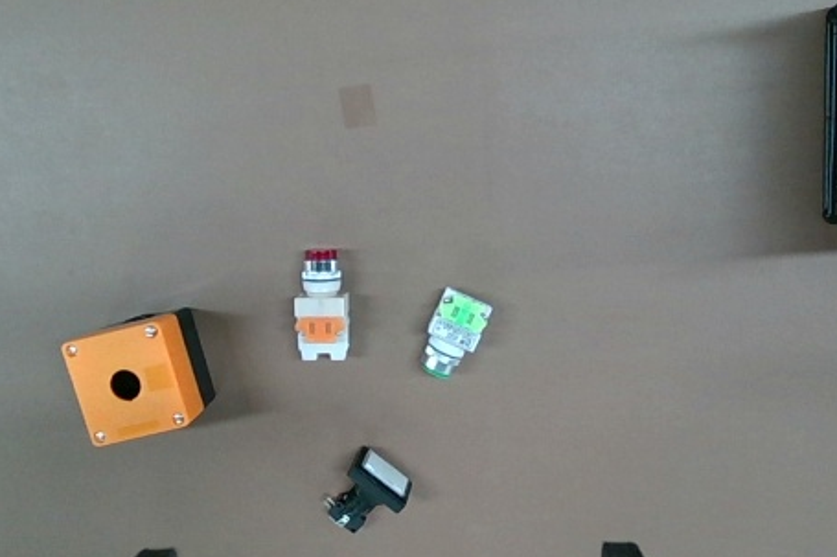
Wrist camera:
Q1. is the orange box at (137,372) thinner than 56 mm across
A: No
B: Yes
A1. A: No

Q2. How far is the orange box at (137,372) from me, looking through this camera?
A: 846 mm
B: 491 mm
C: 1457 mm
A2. B: 491 mm

